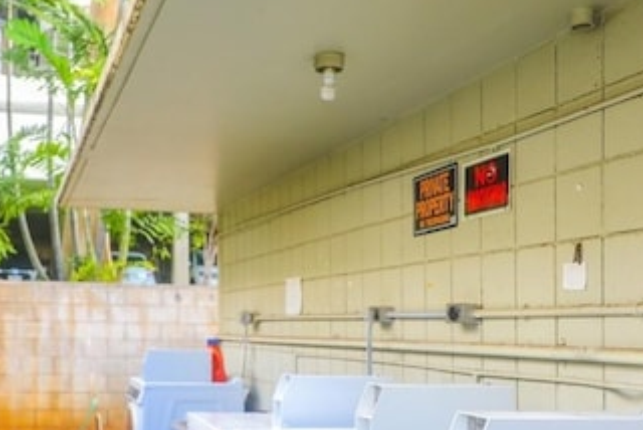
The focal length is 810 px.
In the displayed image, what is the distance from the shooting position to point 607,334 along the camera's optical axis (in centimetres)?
242

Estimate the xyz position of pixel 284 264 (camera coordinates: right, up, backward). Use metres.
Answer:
(-0.24, -0.31, -5.06)

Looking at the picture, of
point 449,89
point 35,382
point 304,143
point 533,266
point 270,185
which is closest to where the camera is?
point 533,266

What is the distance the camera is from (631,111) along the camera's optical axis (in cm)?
239

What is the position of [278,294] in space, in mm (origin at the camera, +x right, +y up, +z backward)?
(-279, -510, -5165)

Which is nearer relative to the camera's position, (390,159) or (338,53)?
(338,53)

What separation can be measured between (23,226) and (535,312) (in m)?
7.60

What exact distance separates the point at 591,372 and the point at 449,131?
1.20 m

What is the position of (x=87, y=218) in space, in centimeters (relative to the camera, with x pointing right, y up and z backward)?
(-286, -3, -966)

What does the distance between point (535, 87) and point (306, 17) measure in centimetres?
84

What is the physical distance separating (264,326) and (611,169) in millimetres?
3300

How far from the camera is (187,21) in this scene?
246 centimetres

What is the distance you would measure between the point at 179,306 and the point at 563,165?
5778 mm

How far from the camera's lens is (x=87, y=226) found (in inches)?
374

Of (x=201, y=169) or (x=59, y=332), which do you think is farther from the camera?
(x=59, y=332)

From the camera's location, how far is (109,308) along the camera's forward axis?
764 cm

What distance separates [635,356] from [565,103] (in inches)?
32.7

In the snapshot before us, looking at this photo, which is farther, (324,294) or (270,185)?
(270,185)

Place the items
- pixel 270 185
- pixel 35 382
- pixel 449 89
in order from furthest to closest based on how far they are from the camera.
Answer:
pixel 35 382, pixel 270 185, pixel 449 89

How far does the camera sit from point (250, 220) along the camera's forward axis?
5.71 meters

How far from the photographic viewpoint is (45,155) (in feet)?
27.6

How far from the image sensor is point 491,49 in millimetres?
2827

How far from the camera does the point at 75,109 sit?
8.83 m
